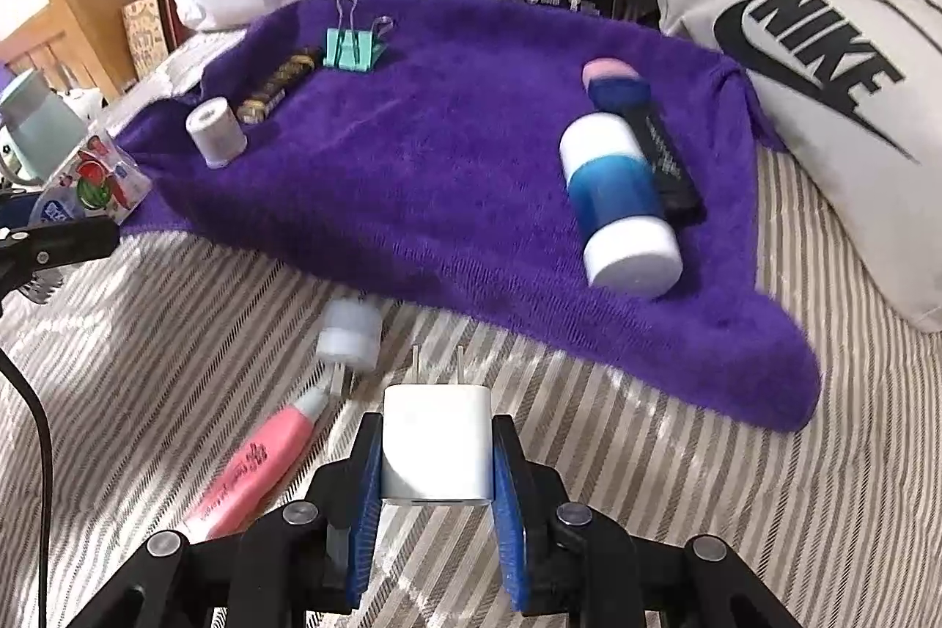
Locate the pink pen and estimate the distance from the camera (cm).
(260, 467), 15 cm
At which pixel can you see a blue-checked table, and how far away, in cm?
I don't see any blue-checked table in this image.
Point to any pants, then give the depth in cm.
I can't see the pants here.
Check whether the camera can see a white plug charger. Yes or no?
yes
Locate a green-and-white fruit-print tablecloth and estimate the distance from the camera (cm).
I can't see the green-and-white fruit-print tablecloth here.
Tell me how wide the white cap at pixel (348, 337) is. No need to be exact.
My estimate is 2 cm.
